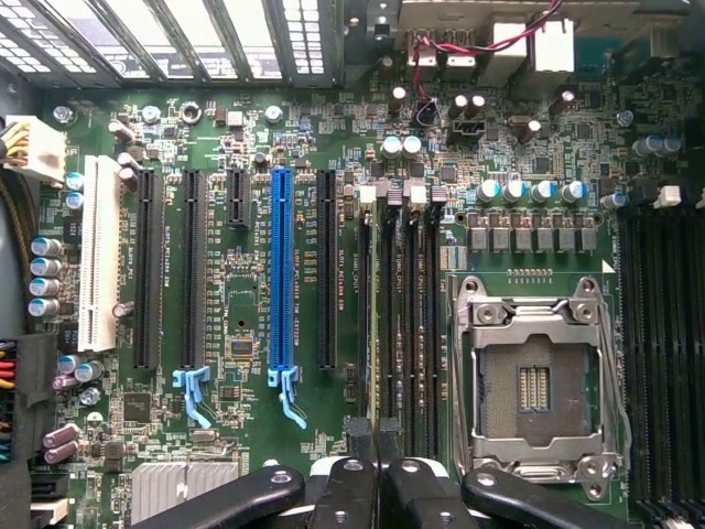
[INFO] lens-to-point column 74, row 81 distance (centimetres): 20
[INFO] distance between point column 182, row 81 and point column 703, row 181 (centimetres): 26
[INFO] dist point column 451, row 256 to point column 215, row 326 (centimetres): 12
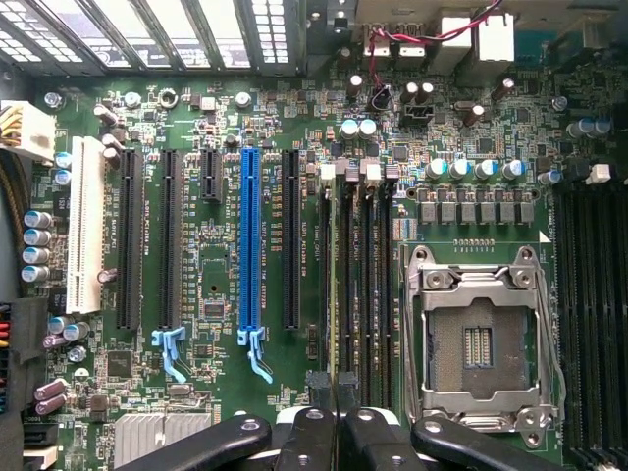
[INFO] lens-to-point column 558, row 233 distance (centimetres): 20
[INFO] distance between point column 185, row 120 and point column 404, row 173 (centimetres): 12
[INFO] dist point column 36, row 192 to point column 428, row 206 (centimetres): 20
